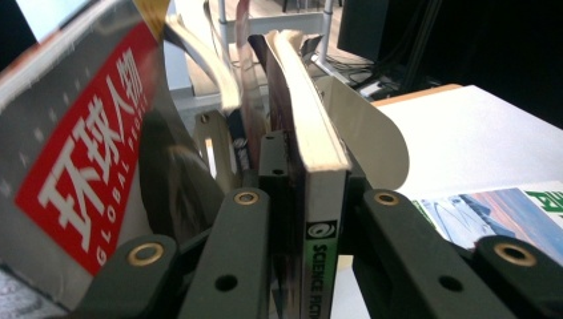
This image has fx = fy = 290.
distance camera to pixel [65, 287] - 84 mm
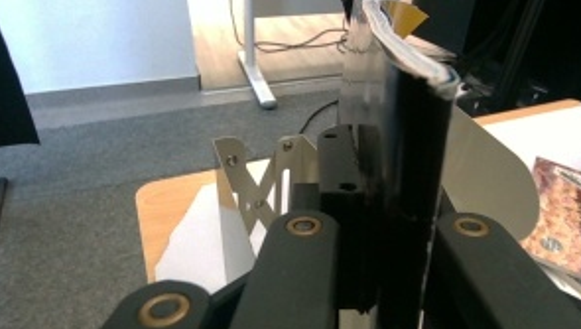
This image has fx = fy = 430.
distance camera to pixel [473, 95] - 2001 mm
